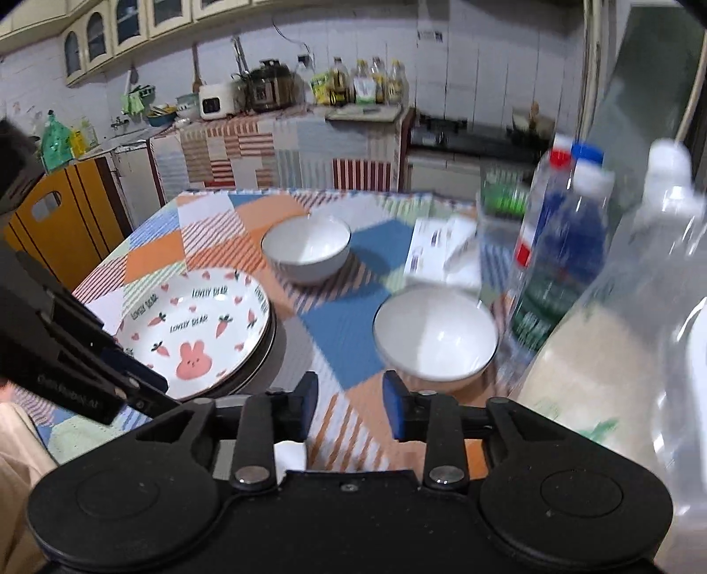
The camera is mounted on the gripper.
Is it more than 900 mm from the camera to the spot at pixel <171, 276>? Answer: No
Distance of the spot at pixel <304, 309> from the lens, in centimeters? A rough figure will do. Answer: Approximately 41 cm
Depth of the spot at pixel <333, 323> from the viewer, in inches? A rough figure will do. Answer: Approximately 16 in
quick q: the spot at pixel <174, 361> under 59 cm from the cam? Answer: Yes
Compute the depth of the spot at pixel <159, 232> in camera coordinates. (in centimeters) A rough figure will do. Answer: Approximately 61 cm
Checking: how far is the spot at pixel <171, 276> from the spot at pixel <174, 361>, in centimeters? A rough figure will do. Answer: Approximately 22 cm
